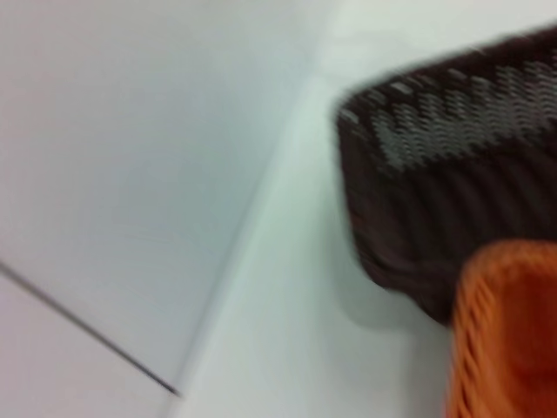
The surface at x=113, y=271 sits 0.366 m from the camera.
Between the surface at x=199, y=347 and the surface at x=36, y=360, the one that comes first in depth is the surface at x=36, y=360.
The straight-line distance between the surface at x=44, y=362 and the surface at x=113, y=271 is 0.071 m.
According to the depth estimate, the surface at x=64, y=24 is 0.328 m from the camera.
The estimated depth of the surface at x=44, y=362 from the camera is 0.328 m.
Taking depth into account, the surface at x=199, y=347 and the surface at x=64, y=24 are 0.266 m apart.
